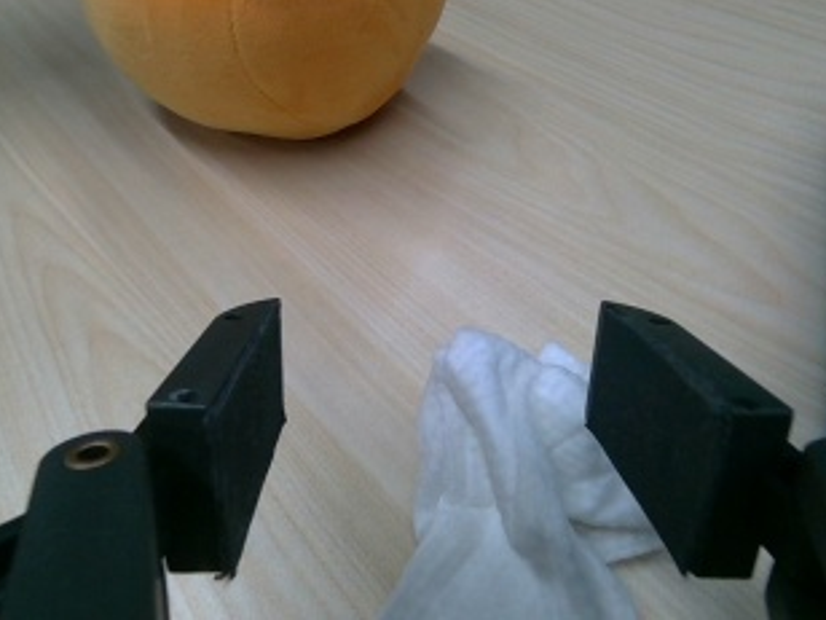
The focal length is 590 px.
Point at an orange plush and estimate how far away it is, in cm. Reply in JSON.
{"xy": [272, 55], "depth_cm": 18.7}
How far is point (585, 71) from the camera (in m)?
0.271
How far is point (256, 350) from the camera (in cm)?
8.6
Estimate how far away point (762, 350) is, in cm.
17.0
